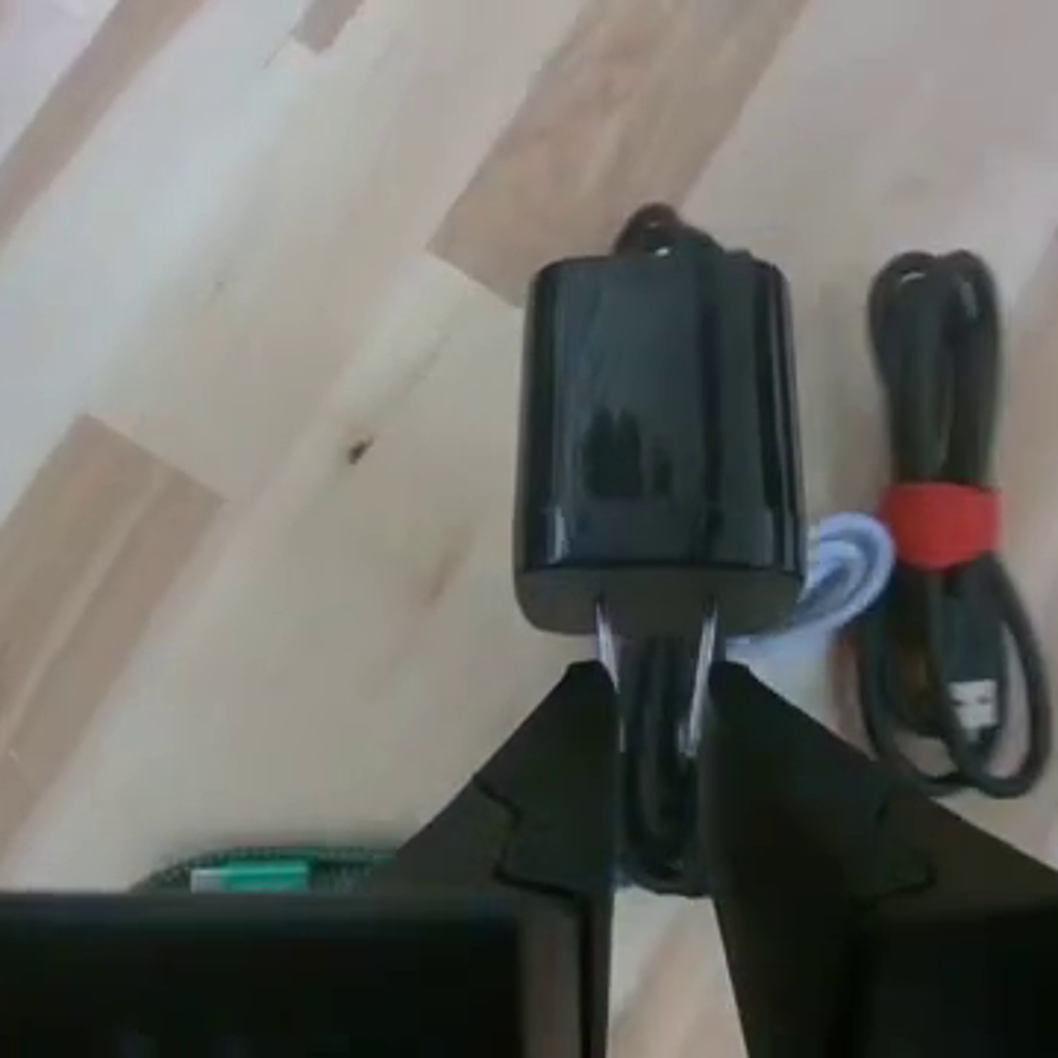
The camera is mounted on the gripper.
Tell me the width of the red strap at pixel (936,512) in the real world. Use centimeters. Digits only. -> 2.5
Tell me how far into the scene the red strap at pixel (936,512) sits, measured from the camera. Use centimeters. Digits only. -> 21.7
